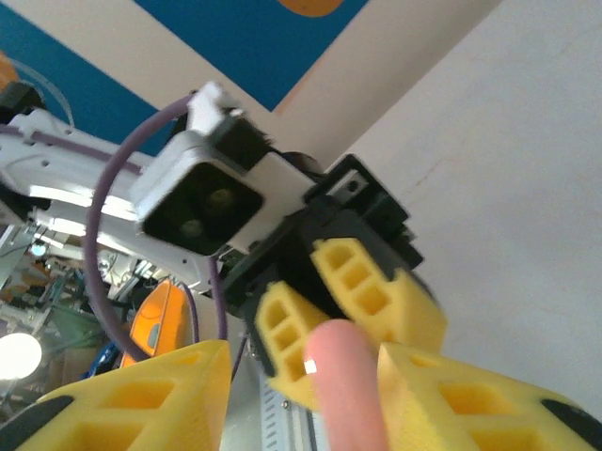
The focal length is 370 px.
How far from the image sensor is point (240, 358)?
1.870 ft

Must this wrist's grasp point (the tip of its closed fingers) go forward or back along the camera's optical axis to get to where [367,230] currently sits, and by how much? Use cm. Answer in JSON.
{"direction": "forward", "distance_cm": 5.3}

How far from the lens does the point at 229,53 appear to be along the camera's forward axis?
23.68 inches

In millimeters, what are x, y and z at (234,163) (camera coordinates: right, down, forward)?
(-26, -25, 150)

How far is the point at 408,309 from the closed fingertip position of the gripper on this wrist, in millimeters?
45

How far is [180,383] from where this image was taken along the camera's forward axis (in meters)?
0.068

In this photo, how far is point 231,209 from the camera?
154 millimetres

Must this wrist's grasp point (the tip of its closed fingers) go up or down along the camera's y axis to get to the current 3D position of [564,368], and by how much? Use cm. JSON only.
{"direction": "down", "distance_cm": 7.1}

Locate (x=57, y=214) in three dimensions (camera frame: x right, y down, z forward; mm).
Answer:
(-237, -11, 360)

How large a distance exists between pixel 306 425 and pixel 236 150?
375 millimetres

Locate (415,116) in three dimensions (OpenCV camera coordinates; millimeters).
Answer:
(175, -165, 555)

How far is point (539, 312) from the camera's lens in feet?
0.973

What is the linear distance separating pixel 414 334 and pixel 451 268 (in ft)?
0.938

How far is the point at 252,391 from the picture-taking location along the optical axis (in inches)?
20.67

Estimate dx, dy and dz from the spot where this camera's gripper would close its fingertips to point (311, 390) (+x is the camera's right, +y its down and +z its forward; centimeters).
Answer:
(0.3, 2.5, 3.6)

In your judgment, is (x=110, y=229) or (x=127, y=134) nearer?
(x=110, y=229)

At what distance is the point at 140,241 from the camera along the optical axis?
0.399 meters

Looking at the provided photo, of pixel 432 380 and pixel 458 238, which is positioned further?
pixel 458 238

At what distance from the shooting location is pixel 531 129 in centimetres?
38.7

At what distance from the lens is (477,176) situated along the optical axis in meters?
0.411

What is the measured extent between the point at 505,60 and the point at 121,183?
475 millimetres

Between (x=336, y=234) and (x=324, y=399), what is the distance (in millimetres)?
69

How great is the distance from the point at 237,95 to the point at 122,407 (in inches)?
25.14

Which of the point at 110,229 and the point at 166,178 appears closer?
the point at 166,178

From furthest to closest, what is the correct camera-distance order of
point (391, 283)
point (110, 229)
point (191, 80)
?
point (191, 80), point (110, 229), point (391, 283)

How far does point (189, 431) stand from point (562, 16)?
570 mm

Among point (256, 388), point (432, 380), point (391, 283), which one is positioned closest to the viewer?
point (432, 380)
